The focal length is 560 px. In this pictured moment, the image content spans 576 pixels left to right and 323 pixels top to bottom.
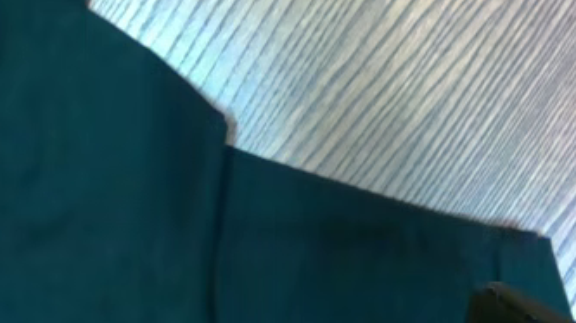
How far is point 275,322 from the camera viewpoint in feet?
1.20

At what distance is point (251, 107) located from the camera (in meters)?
0.35

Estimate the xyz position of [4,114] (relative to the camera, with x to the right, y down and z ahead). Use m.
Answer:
(-0.183, -0.029, 0.340)

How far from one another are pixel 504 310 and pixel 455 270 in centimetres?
29.0

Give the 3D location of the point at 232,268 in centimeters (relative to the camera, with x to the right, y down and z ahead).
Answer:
(-3.6, 6.7, 36.0)

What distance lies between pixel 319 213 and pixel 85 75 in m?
0.17

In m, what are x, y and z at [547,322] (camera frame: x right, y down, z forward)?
(0.034, 0.021, 0.084)

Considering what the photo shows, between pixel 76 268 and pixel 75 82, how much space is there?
0.12m

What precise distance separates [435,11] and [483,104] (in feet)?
0.21

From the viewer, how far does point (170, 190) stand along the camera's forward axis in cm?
35.3

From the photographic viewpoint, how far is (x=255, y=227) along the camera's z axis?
14.14 inches

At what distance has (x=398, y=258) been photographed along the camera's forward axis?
1.206ft

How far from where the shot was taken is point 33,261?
0.35 m

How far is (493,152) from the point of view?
1.206 ft

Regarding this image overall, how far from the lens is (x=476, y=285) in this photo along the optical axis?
1.221 ft

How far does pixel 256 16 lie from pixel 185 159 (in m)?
0.10

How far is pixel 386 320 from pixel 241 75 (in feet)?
0.58

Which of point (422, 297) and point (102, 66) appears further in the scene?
point (422, 297)

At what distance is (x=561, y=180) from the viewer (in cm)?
37.2

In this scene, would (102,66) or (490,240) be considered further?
(490,240)
